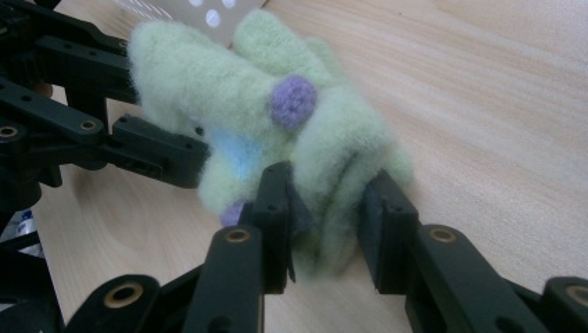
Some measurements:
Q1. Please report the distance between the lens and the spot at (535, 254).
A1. 91mm

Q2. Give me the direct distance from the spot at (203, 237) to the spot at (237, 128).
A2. 77mm

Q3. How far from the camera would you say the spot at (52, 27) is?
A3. 142mm

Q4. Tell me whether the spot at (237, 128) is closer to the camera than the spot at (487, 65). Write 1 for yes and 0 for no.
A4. 1

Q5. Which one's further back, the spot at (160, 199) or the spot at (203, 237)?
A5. the spot at (160, 199)

